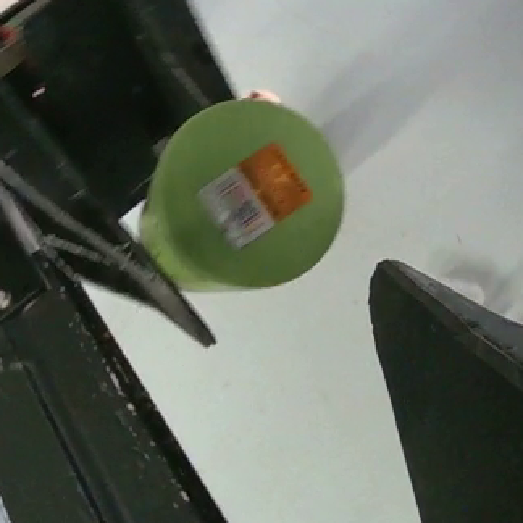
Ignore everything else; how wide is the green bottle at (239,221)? 4.9 cm or so.
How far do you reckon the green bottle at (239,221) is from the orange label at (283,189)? About 1.4 cm.
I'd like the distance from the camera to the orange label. Close to 17.5 cm.
